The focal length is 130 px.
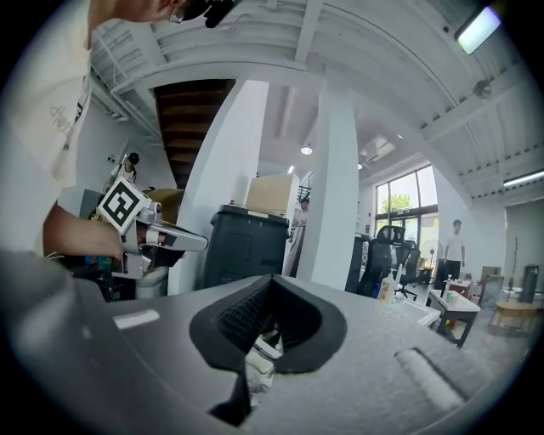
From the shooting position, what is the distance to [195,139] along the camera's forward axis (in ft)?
5.615

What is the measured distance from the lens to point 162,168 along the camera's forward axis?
296.9 cm

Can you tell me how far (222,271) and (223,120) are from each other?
1.113 metres

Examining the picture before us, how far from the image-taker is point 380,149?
3996 mm

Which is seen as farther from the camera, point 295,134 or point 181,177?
point 295,134

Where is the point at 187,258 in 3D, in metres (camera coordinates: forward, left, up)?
(0.779, 0.592, -0.305)

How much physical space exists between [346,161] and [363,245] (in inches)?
29.78

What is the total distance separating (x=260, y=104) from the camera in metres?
1.881

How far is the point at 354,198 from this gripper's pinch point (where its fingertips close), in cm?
68.6

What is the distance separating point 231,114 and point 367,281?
1925mm

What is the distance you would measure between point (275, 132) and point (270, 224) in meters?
5.698

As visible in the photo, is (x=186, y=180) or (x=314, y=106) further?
(x=314, y=106)

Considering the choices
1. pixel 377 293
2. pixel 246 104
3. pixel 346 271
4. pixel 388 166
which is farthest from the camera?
pixel 388 166

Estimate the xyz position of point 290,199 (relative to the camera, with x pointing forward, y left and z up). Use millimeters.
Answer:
(1928, -272, 241)

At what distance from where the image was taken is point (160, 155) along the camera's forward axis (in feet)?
9.265

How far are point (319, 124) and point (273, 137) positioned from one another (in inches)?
207.60

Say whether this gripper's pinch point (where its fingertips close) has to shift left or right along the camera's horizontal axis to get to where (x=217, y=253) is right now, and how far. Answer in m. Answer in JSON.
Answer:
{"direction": "left", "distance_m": 0.346}

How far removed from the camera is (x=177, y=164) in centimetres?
204.2

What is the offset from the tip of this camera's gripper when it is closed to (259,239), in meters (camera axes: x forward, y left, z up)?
(0.709, 0.074, -0.102)

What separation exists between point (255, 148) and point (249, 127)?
3.124ft

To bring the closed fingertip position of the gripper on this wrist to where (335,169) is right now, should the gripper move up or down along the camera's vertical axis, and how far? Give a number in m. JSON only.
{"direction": "up", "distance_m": 0.295}

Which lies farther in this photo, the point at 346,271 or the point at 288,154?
the point at 288,154

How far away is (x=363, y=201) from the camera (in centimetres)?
573.0

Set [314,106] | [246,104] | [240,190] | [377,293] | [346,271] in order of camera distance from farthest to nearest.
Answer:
1. [314,106]
2. [240,190]
3. [246,104]
4. [377,293]
5. [346,271]

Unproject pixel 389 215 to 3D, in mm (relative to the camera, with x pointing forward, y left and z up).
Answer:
(4509, -5159, -13)

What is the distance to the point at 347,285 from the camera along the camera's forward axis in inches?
34.03

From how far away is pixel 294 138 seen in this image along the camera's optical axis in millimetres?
5330
